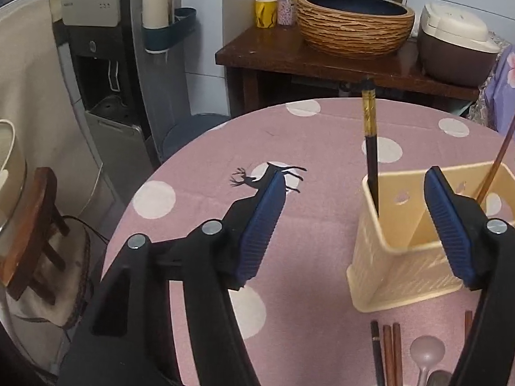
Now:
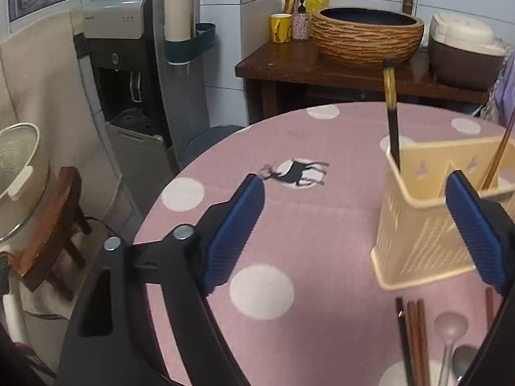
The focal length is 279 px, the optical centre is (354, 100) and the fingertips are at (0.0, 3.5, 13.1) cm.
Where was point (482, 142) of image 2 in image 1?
[472, 166]
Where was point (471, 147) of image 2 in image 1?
[459, 173]
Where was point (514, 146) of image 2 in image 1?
[507, 171]
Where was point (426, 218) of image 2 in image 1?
[402, 260]
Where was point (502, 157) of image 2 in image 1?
[493, 181]
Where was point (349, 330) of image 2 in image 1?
[322, 353]
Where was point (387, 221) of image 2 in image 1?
[363, 248]
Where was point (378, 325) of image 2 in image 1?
[352, 349]
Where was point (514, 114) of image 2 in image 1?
[511, 131]
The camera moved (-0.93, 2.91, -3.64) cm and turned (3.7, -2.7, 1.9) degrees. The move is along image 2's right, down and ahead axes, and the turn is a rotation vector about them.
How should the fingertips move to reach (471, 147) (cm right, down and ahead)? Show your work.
In image 1: (459, 173)
Lens distortion: small
With the camera's turn undone = (459, 173) rotated by (-3.7, 2.7, -1.9) degrees = (479, 190)
Shift in y = 190 − 147 = 43 px
Pixels from centre = 190 − 100 = 90 px
Depth = (focal length × move down − pixels from centre × move ahead) ÷ shift = (279 × 2.91 − 90 × (-3.64)) ÷ 43 = (811.89 − (-327.6)) ÷ 43 = 1139.49 ÷ 43 = 26.5 cm
Right of the camera ≈ 11.9 cm
Down from the camera ≈ 4.8 cm
From the fingertips = (right, down, depth) − fingertips = (11.9, 4.8, 26.5) − (0.0, 3.5, 13.1) = (11.9, 1.3, 13.4) cm
Between the fingers? no
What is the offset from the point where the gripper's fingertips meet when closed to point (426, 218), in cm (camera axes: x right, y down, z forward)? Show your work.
In image 1: (402, 260)
Lens distortion: too large to triangulate
Depth by eye ≈ 19.0 cm
Right of the camera ≈ 5.3 cm
Down from the camera ≈ 8.8 cm
From the fingertips = (right, down, depth) − fingertips = (5.3, 8.8, 19.0) − (0.0, 3.5, 13.1) = (5.3, 5.3, 5.9) cm
Between the fingers? no
